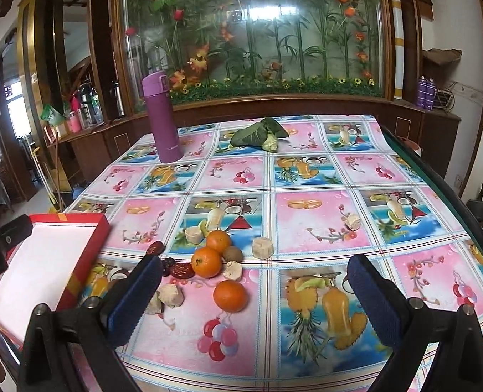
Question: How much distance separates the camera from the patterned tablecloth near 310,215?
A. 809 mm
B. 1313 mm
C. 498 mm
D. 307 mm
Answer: D

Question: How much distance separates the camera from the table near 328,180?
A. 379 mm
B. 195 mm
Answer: A

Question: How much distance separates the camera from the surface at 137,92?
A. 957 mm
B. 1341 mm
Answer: B

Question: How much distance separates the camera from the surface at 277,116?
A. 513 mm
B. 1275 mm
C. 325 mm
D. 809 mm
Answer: B

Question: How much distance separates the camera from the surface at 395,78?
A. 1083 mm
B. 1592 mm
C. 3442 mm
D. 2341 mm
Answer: A

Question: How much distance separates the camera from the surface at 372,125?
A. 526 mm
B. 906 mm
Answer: A

